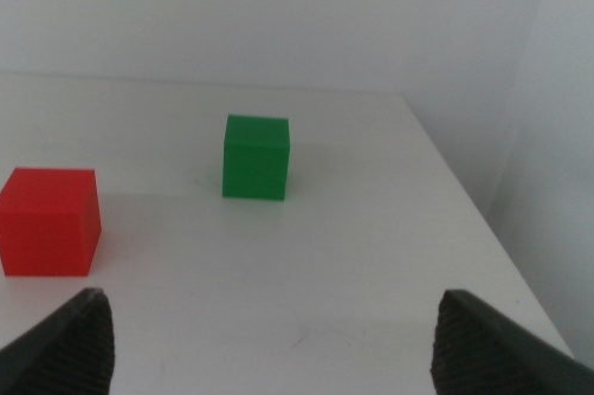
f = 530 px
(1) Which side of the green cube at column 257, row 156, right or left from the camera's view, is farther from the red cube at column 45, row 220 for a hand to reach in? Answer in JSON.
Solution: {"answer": "right"}
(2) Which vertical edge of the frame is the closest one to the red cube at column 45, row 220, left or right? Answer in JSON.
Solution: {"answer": "left"}
